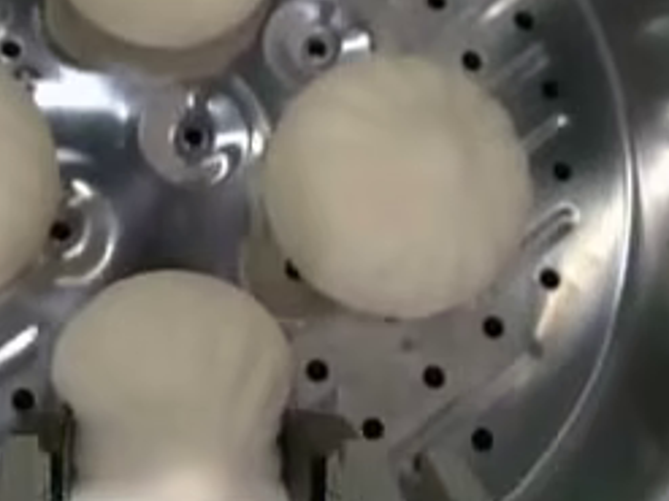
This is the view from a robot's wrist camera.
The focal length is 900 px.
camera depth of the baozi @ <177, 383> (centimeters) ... 22.6
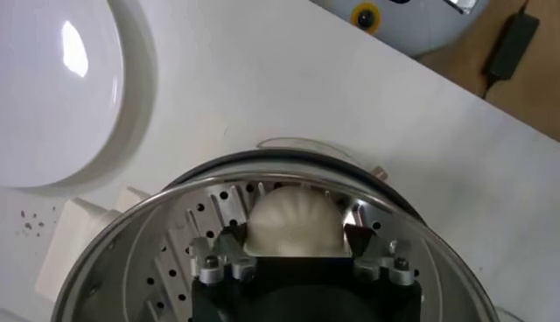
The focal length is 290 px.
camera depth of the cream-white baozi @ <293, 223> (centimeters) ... 22.8
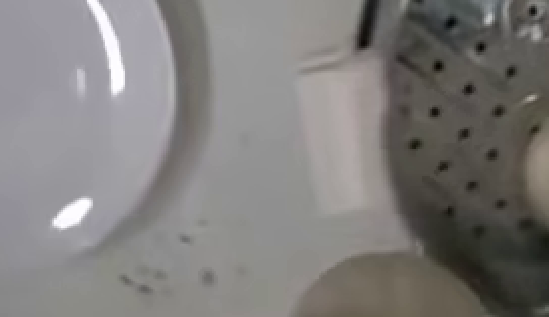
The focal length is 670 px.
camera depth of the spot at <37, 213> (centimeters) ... 55.0
